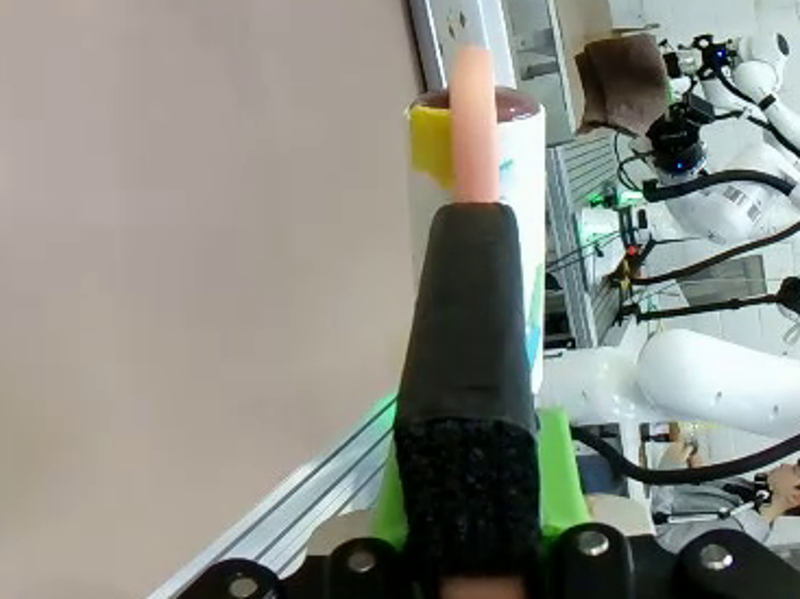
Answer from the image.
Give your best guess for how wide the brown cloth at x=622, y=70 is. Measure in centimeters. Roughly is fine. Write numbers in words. twelve centimetres
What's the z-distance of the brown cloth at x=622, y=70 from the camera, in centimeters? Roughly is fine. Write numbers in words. one hundred two centimetres
